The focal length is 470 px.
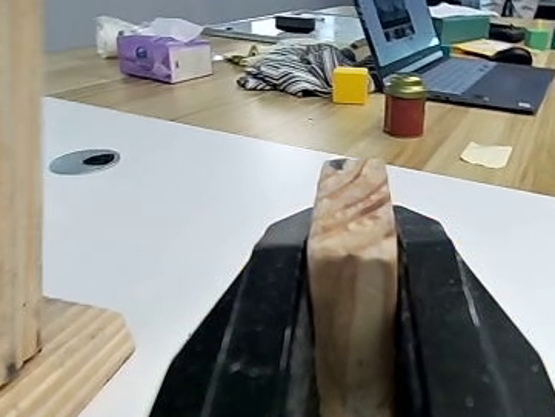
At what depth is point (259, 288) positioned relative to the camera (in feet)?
0.222

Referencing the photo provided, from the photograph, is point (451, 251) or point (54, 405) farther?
point (54, 405)

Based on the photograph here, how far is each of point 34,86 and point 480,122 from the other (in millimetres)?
552

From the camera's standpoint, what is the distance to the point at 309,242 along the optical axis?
0.070m

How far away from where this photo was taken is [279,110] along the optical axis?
0.656 meters

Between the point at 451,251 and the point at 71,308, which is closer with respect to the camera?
the point at 451,251

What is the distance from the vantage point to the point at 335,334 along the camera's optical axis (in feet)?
0.231

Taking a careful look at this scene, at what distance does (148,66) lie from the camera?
2.624 ft

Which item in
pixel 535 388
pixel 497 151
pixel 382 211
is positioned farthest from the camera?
pixel 497 151

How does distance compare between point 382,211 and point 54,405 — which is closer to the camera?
point 382,211

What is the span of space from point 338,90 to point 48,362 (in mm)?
539

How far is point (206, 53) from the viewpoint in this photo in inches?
32.69

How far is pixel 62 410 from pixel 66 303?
0.053 metres

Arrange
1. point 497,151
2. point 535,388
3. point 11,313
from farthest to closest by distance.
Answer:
point 497,151 > point 11,313 > point 535,388

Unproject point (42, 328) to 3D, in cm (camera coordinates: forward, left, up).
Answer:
(22.5, 10.3, -5.3)

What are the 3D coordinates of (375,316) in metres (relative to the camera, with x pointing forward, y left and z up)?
(0.068, -0.015, -0.016)

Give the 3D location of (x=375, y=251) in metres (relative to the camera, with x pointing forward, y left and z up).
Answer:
(0.066, -0.014, -0.006)

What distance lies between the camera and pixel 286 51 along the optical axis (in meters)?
0.797

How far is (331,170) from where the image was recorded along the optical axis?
0.300 ft

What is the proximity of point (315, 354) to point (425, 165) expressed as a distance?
42.7 cm

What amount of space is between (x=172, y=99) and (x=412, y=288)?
2.246ft

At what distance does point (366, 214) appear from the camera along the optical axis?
2.96 inches

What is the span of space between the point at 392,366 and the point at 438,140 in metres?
0.501
